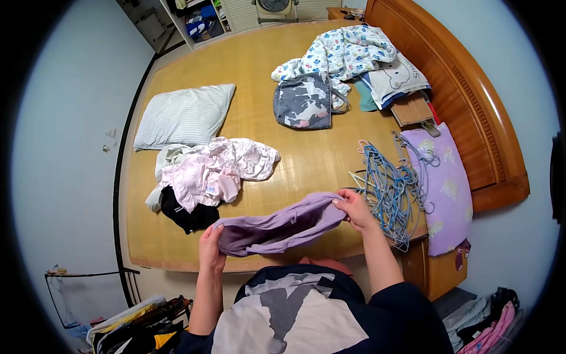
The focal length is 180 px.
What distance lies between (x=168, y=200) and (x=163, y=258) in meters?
0.367

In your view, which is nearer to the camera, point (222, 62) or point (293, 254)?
point (293, 254)

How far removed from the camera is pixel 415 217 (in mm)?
701

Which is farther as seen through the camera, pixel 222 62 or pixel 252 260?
pixel 222 62

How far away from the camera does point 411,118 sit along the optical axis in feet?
2.572

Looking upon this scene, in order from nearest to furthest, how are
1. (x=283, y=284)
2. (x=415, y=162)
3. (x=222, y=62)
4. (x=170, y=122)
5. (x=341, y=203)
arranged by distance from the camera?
(x=283, y=284) < (x=341, y=203) < (x=415, y=162) < (x=170, y=122) < (x=222, y=62)

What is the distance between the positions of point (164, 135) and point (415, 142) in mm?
1400

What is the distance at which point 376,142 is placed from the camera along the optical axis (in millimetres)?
835

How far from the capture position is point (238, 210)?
79.1 cm

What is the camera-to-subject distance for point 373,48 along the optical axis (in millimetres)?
676

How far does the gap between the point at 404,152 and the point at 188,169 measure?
3.497 ft

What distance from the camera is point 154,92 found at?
1069 mm

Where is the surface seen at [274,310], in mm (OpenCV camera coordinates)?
(-25, 240, 265)

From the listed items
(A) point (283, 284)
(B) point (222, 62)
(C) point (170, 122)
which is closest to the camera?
(A) point (283, 284)

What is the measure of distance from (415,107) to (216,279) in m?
1.166

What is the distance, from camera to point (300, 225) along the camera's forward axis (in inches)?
21.70

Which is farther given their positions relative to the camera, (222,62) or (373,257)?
(222,62)

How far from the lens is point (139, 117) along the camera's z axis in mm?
1055

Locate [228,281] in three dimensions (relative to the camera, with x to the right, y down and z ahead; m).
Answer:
(-0.272, 0.464, 0.695)

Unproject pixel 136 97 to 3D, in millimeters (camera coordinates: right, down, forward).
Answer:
(-2164, -1150, 1693)

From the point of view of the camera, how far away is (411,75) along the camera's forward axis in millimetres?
690

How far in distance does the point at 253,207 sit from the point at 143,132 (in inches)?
36.26

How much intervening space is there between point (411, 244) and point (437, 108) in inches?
34.25
